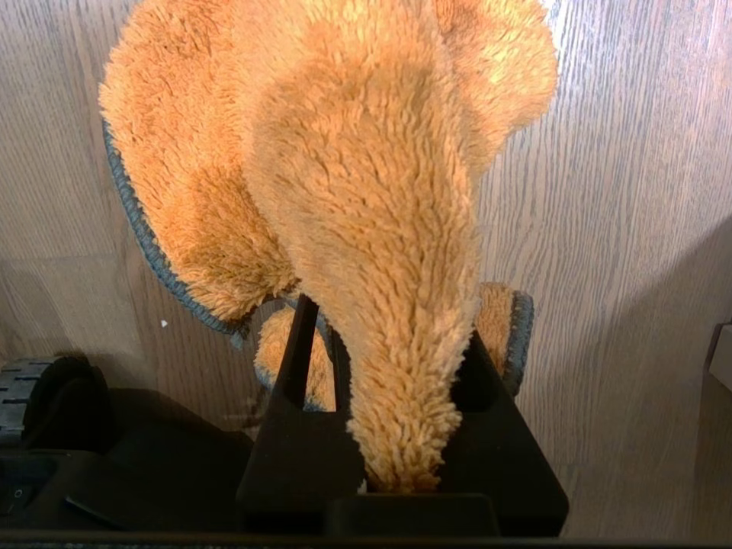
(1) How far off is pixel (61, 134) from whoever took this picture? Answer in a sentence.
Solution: The camera sees pixel (61, 134) at a depth of 42 cm.
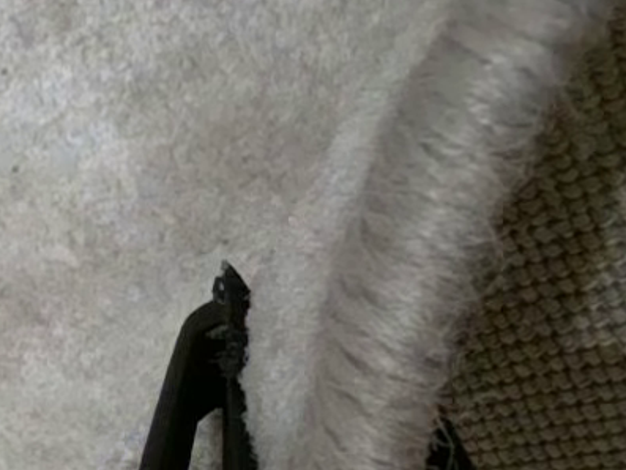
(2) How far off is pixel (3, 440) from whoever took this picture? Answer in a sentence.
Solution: The camera sees pixel (3, 440) at a depth of 35 cm.
